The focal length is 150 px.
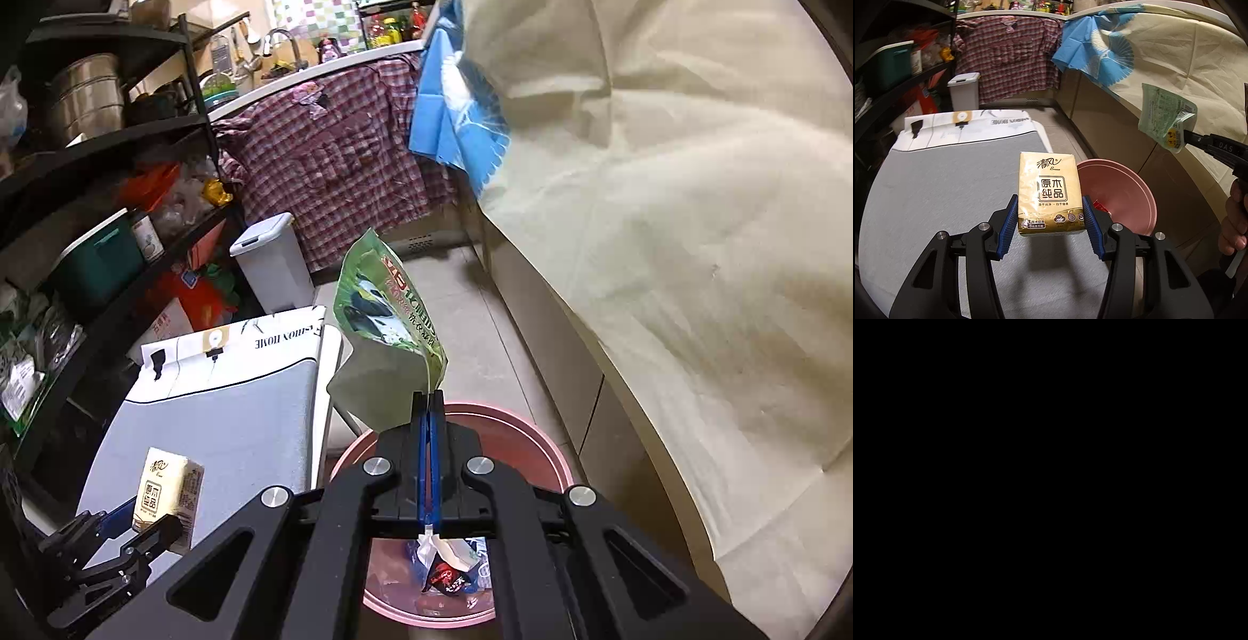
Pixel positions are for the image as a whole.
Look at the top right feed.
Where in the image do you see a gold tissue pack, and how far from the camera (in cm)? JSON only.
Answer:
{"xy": [1048, 191], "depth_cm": 11.7}

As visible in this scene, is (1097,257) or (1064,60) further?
(1064,60)

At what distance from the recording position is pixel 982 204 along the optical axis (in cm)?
22.1

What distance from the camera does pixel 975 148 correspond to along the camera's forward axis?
31.8cm

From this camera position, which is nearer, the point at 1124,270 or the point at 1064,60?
the point at 1124,270

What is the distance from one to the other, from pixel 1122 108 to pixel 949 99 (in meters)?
1.133

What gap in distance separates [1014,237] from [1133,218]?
0.340 meters

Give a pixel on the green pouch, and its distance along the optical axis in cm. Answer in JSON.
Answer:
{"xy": [1164, 115], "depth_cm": 18.3}

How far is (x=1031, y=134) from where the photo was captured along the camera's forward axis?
0.369m

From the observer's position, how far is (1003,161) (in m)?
0.297

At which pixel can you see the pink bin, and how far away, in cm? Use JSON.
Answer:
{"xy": [1137, 188], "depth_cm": 37.6}

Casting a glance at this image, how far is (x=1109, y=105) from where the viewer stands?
0.583 meters

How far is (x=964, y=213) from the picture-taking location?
7.96 inches

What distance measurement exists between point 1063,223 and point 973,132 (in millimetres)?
354

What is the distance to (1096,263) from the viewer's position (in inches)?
6.50

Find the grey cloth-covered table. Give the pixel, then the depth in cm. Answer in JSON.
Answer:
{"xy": [928, 196], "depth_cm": 20.3}

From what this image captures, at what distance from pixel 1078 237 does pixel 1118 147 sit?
0.466m

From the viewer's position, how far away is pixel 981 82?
0.938 m

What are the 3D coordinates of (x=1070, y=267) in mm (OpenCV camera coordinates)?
(24, 144, 163)

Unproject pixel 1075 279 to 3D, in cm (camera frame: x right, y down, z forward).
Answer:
(3.1, 15.7, 15.1)

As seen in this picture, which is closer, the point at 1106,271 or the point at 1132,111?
the point at 1106,271
